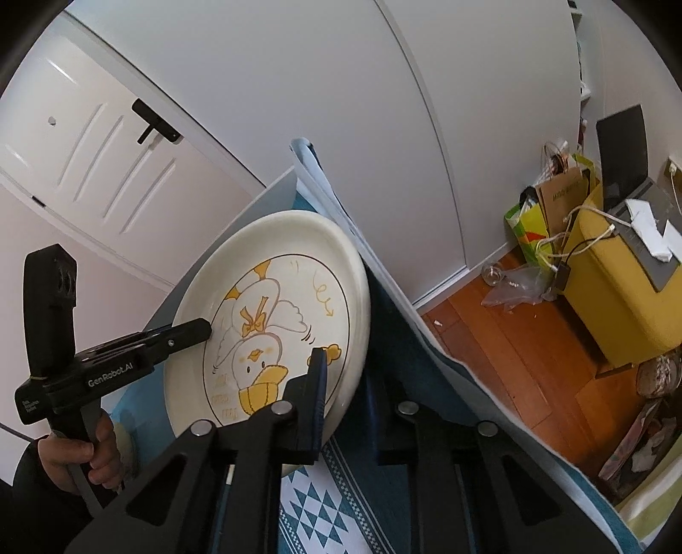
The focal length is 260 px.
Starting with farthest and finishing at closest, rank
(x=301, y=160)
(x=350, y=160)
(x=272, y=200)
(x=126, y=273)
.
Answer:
(x=126, y=273), (x=350, y=160), (x=272, y=200), (x=301, y=160)

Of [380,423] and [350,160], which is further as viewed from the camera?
[350,160]

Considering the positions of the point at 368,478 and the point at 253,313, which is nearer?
the point at 368,478

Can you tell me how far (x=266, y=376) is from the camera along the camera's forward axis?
15.1 cm

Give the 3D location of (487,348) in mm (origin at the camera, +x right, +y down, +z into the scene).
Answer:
(470, 191, 744)

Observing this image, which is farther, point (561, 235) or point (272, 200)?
point (561, 235)

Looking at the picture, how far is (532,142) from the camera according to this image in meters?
0.451

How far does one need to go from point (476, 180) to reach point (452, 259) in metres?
0.278

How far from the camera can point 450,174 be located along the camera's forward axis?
0.477m

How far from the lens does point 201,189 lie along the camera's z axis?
1027 millimetres

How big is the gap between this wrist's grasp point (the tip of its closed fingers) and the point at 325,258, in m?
0.059

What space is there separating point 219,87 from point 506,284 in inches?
36.03

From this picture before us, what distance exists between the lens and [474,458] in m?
0.055

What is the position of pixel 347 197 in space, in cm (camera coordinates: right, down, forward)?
(0.9, -16.7, 45.7)

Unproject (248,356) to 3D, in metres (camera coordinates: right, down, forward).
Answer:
(-0.062, 0.044, 0.161)

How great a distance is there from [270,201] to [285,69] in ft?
0.736

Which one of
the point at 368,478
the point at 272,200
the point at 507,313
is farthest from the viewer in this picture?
the point at 507,313

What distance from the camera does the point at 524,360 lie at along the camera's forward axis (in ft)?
2.188

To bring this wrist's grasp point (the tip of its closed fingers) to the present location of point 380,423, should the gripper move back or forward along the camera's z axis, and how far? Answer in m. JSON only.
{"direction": "back", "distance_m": 0.059}

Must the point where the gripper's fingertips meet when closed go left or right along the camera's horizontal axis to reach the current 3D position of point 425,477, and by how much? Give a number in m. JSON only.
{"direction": "right", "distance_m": 0.018}

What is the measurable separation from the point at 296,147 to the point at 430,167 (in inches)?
14.94

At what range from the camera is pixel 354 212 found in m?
0.489

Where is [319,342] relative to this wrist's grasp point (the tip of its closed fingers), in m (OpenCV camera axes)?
(-0.014, -0.008, 0.011)

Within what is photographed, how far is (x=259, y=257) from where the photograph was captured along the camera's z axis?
180 mm

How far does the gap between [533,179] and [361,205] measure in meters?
0.541

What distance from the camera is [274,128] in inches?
12.40

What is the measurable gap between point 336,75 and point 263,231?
0.921 ft
